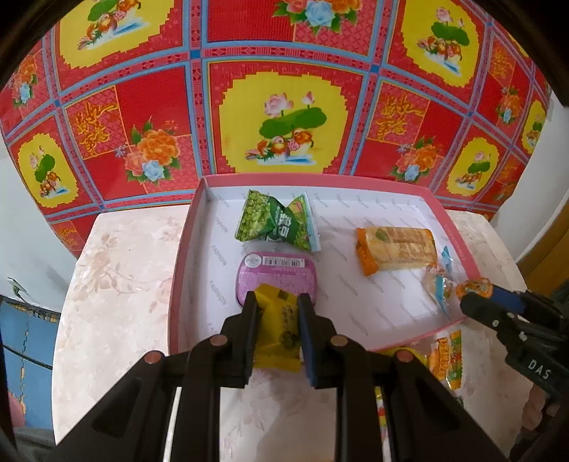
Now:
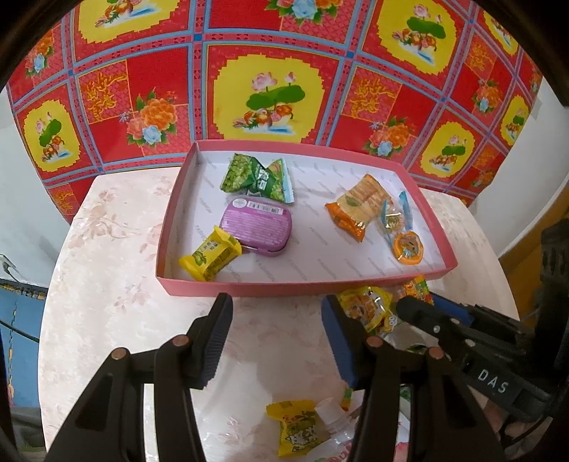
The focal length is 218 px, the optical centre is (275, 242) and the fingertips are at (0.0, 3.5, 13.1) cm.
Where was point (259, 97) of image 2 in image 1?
[274, 123]
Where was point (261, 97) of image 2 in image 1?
[276, 123]
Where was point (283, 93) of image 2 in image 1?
[301, 117]
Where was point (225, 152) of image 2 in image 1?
[238, 188]
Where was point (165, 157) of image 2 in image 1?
[171, 194]
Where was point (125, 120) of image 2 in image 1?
[122, 155]
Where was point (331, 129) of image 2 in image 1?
[356, 155]
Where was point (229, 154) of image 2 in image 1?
[243, 189]
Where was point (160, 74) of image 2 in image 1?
[155, 101]
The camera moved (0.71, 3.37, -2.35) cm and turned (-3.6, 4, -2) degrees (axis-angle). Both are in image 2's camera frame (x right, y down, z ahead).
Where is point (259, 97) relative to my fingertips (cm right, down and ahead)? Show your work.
Same point in image 1: (274, 123)
Lens distortion: too large to triangulate
Depth by eye: about 18.9 cm
Right of the camera: about -1.7 cm
Down from the camera: about -15.0 cm
From the fingertips = (right, down, depth) - fingertips = (-1.7, -15.0, 18.9) - (0.0, 3.5, 13.1) = (-1.7, -18.5, 5.8) cm
Between the fingers? no
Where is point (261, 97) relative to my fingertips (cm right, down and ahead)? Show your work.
Same point in image 1: (276, 123)
Lens distortion: too large to triangulate
Depth by eye: about 18.9 cm
Right of the camera: about -1.4 cm
Down from the camera: about -15.0 cm
From the fingertips = (right, down, depth) - fingertips = (-1.4, -15.0, 18.9) - (0.0, 3.5, 13.1) = (-1.4, -18.5, 5.8) cm
Between the fingers? no
